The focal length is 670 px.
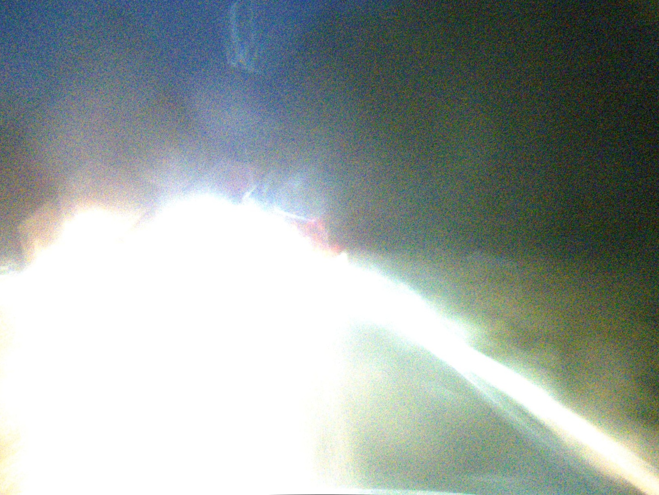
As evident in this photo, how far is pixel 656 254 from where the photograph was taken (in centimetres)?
1344

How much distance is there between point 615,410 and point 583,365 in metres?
2.82

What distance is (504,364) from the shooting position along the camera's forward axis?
8352 mm

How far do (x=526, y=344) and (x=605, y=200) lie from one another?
9110mm

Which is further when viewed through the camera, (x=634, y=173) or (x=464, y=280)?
(x=464, y=280)

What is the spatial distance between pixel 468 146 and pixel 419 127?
2.44 m

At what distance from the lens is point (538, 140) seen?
76.8 ft

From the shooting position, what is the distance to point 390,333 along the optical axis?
1197 centimetres

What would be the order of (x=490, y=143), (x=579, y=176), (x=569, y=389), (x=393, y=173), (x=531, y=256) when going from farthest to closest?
(x=393, y=173) > (x=490, y=143) > (x=531, y=256) > (x=579, y=176) > (x=569, y=389)

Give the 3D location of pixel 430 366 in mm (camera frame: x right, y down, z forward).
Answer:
(1317, 1487, 8722)

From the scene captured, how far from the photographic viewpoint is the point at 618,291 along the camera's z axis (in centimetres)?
1477

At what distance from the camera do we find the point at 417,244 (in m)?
39.0

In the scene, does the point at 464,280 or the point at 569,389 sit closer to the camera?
the point at 569,389

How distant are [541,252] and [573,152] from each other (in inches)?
179

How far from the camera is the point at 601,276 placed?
55.0ft

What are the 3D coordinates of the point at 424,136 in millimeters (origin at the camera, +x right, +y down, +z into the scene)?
(4439, -4948, 31158)

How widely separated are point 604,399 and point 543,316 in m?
6.76

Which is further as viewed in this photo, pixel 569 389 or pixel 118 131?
pixel 118 131

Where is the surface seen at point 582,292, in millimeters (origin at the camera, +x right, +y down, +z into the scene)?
(5643, 962, 14900)

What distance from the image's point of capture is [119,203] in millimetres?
41446

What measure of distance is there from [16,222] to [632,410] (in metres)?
11.6

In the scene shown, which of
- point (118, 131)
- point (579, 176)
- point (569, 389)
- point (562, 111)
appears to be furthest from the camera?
point (118, 131)

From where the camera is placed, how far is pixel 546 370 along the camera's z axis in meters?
7.21
